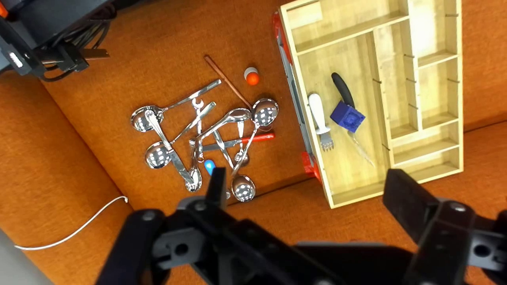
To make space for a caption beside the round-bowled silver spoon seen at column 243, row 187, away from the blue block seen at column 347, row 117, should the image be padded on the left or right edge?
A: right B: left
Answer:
B
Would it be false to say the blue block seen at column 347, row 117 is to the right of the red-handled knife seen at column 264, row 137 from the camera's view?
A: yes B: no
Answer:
B
